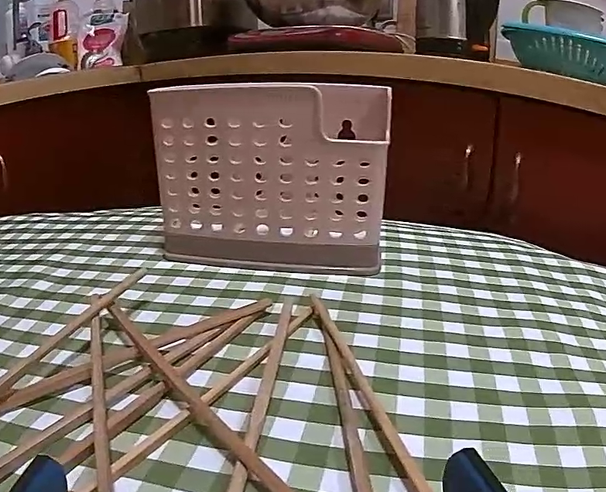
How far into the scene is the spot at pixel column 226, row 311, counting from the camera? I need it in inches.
Approximately 12.4in.
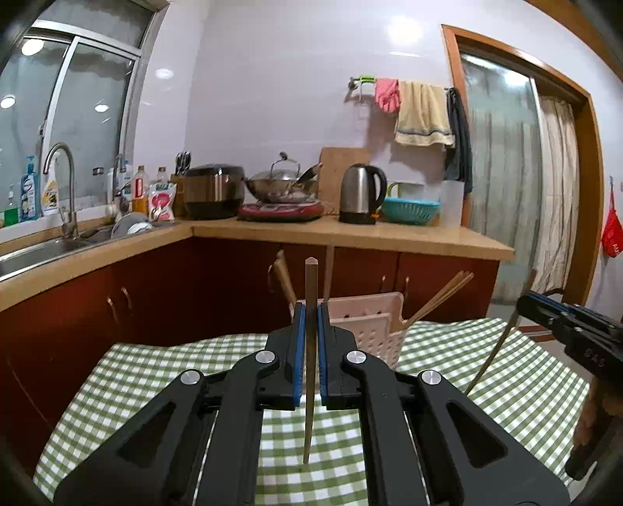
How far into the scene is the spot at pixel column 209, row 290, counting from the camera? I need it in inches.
Approximately 34.2in.
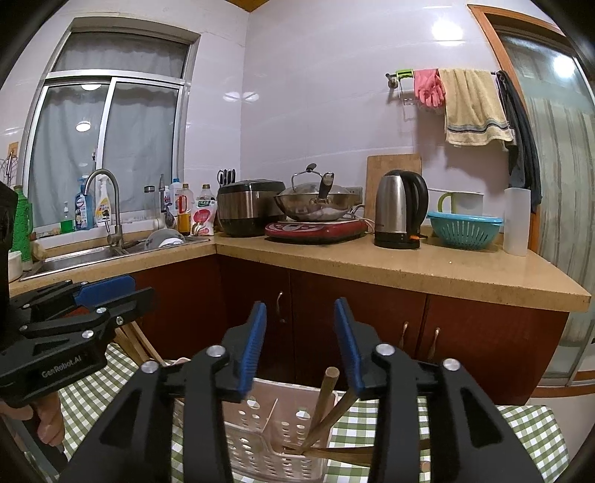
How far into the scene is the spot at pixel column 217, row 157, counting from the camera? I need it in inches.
Approximately 54.4in.
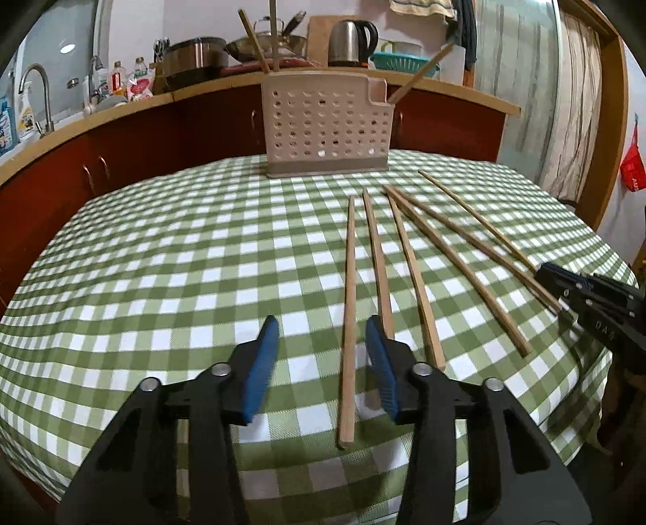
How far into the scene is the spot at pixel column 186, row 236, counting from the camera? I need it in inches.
Approximately 8.5in.
